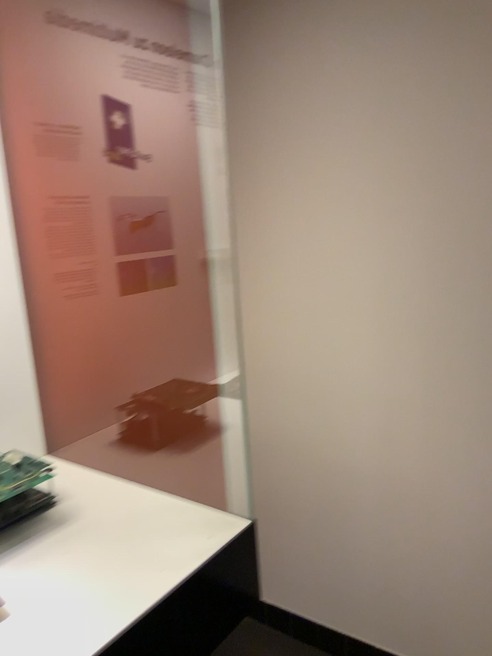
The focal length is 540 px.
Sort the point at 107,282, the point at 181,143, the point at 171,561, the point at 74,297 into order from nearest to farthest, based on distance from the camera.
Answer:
1. the point at 171,561
2. the point at 74,297
3. the point at 107,282
4. the point at 181,143

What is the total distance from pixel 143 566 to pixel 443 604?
3.58ft

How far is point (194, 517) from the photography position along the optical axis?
3.01ft

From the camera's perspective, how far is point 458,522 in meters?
1.44

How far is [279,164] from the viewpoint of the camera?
155cm

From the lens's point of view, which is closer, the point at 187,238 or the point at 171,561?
the point at 171,561

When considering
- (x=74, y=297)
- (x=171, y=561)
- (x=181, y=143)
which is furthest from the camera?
(x=181, y=143)

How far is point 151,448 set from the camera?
4.30 ft

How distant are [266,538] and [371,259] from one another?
1028 mm

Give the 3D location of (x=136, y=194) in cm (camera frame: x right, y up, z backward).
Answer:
(-30, 34, -148)

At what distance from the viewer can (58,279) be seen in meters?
1.27

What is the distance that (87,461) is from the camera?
129 cm

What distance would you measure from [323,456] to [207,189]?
0.88 metres

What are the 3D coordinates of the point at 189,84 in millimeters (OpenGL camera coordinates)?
(-160, 683, -1570)

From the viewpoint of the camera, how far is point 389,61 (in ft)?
4.33

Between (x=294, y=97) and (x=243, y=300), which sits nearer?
(x=294, y=97)

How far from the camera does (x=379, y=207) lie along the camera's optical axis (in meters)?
1.40

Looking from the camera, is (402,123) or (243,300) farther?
(243,300)

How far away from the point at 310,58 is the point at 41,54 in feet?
2.22

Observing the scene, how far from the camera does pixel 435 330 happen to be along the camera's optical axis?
138cm

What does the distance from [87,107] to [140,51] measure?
0.25 m

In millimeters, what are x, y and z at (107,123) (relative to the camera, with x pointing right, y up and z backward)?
(-340, 490, -1345)

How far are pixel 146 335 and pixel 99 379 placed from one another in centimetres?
21
